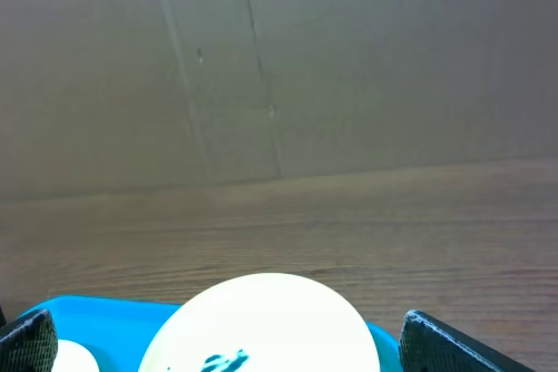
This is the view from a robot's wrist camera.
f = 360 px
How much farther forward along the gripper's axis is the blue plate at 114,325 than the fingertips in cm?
22.8
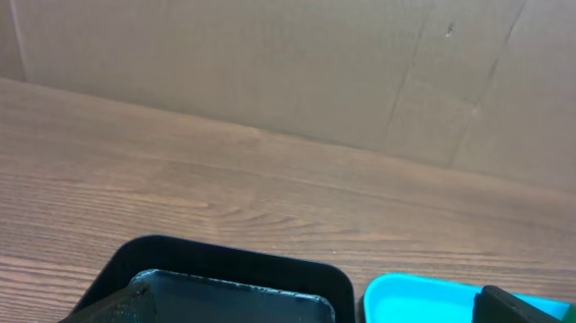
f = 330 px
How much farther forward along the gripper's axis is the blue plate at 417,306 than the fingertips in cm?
16.5
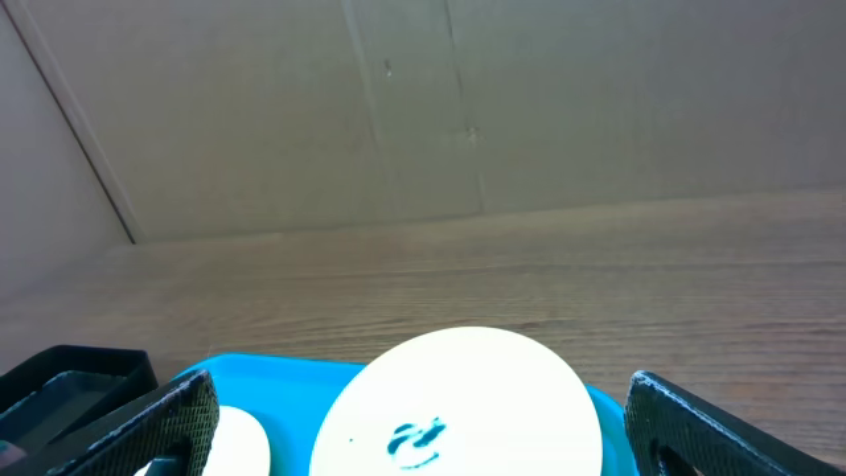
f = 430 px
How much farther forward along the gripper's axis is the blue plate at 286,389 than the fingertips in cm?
22.8
